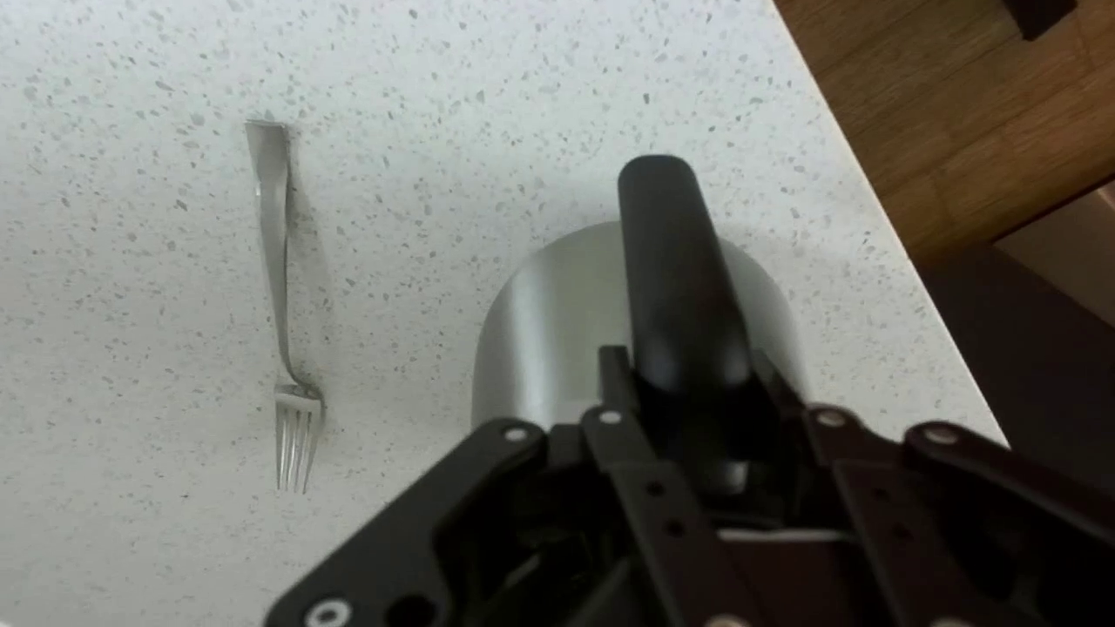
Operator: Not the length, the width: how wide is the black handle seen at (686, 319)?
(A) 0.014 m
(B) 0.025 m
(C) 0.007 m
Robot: B
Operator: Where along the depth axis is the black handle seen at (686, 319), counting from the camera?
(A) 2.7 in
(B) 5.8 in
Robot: B
